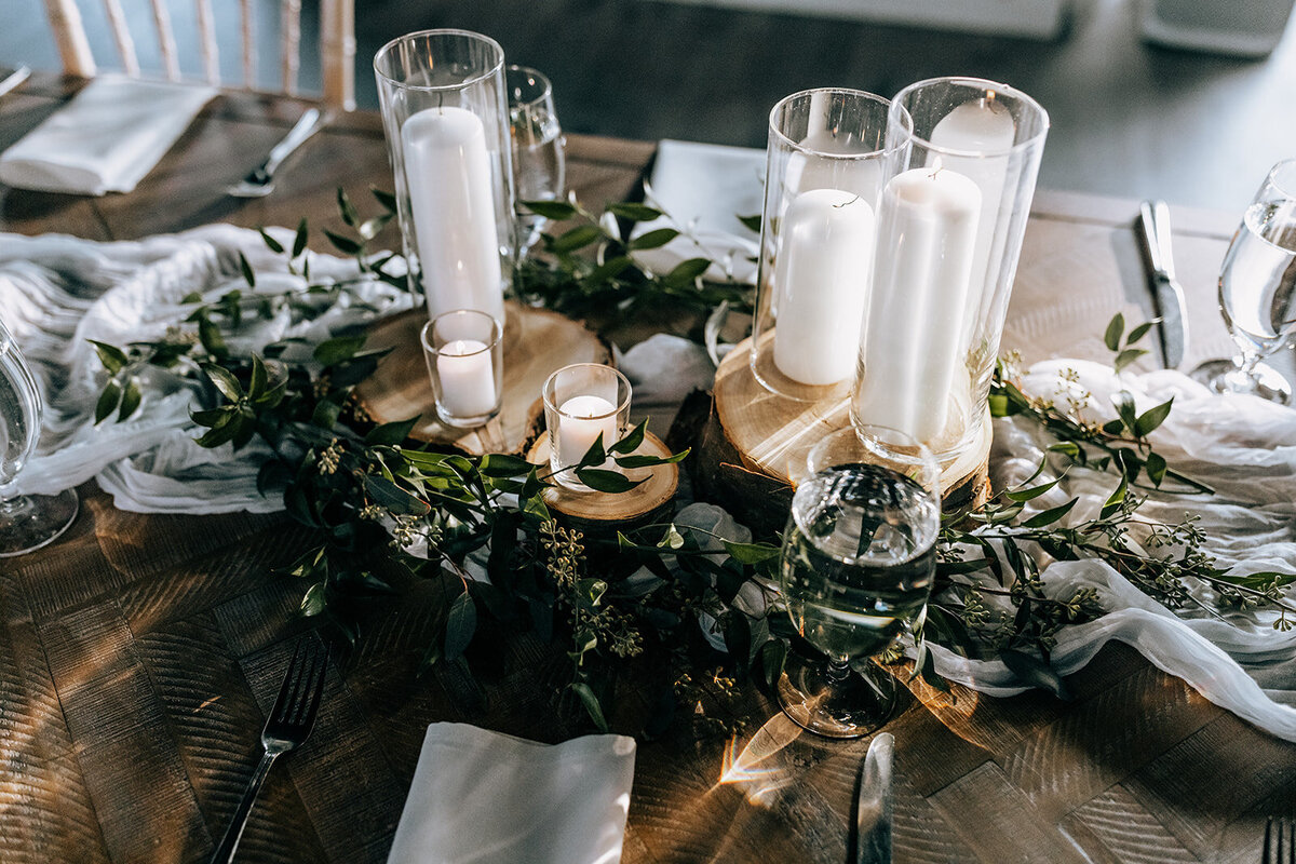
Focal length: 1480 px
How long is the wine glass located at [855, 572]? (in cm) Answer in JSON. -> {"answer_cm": 18.5}
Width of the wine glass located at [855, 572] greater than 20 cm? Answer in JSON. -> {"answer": false}
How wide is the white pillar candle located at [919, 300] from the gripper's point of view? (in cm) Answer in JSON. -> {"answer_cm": 6.3}
